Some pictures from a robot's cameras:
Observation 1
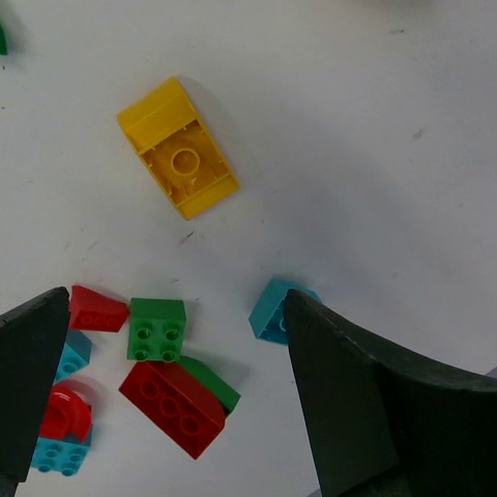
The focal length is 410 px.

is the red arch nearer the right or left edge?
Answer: left
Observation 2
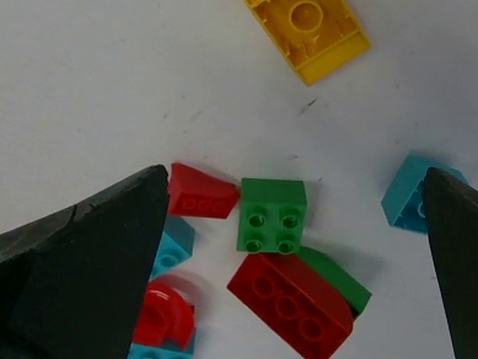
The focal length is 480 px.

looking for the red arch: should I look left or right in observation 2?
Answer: left
